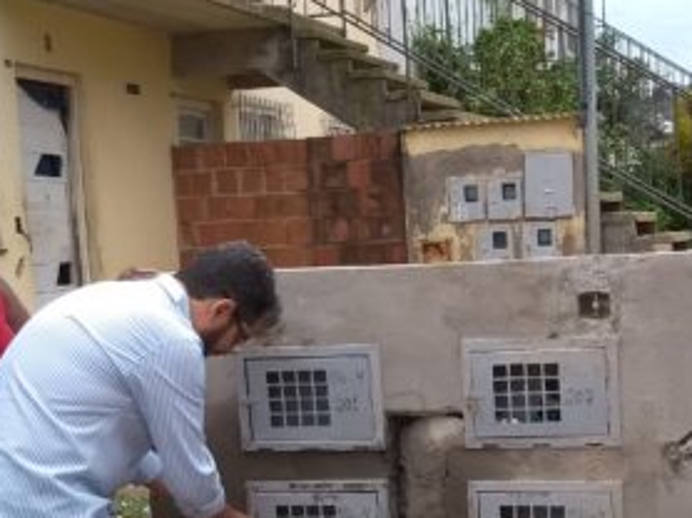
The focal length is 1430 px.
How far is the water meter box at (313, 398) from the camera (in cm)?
349.6
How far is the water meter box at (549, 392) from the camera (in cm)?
333.8
